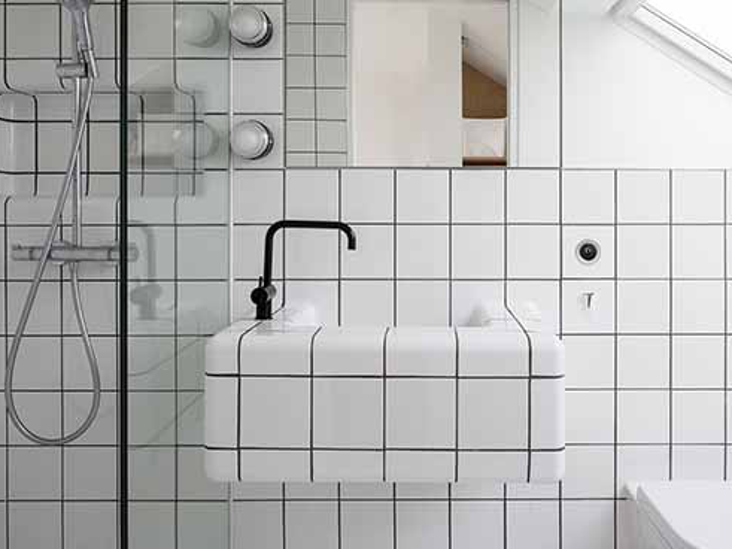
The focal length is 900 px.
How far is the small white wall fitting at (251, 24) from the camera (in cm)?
224.0
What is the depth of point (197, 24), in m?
1.90
